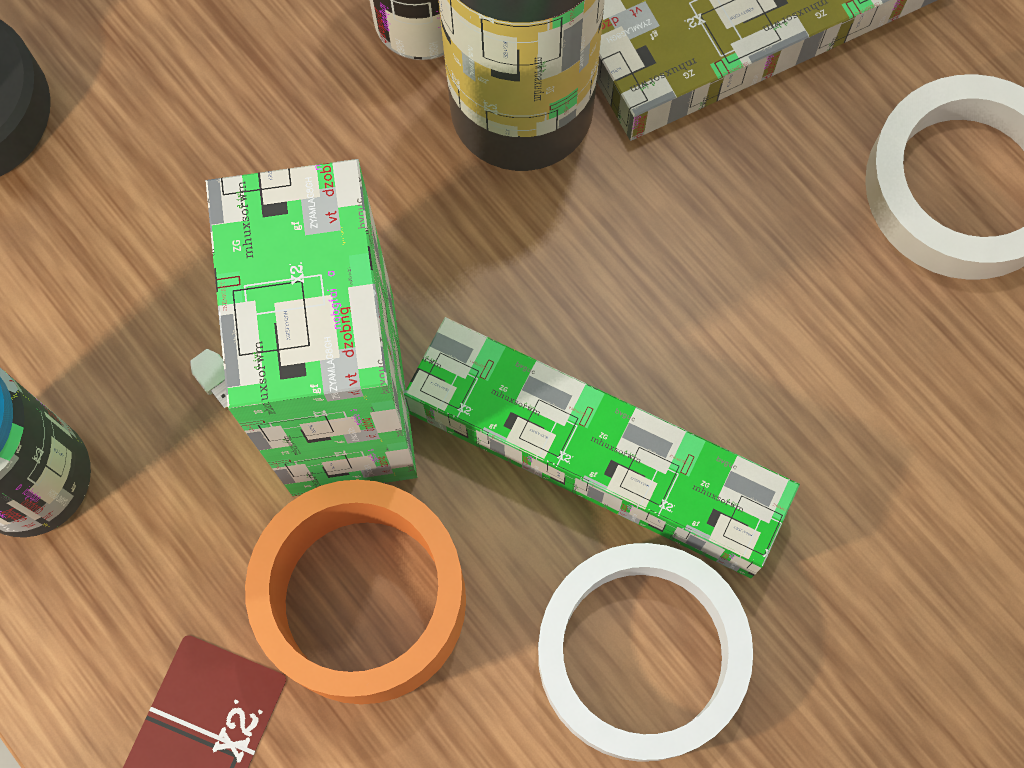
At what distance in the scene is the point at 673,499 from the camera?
0.677 metres

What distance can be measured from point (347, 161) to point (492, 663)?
252mm

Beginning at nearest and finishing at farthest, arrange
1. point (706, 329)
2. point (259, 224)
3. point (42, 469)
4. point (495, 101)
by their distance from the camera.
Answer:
point (259, 224), point (42, 469), point (495, 101), point (706, 329)

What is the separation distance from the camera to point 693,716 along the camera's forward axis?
2.257ft

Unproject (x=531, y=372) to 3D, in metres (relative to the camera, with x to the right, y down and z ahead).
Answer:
(0.009, -0.005, 0.695)

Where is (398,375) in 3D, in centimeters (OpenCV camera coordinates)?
(-5.2, -0.4, 67.2)

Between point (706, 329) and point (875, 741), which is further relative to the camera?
point (706, 329)

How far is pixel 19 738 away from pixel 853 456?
0.421 meters

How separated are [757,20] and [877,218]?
11.9 centimetres

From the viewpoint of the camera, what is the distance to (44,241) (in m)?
0.757

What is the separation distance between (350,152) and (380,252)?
0.392 ft

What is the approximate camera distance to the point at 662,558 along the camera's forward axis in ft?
2.246

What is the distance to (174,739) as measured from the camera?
0.686 metres

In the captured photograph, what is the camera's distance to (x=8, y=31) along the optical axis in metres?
0.754

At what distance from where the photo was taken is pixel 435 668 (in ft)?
2.235

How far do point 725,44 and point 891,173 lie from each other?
107 millimetres

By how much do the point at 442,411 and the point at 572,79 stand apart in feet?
0.549

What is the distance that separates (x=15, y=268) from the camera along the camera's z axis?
753 millimetres

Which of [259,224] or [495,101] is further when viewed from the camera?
[495,101]

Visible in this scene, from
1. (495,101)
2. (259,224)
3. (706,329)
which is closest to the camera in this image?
(259,224)

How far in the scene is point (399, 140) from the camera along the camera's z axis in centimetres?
77.2

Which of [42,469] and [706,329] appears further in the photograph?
[706,329]

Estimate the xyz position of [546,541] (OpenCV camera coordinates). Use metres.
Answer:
(0.017, 0.076, 0.712)
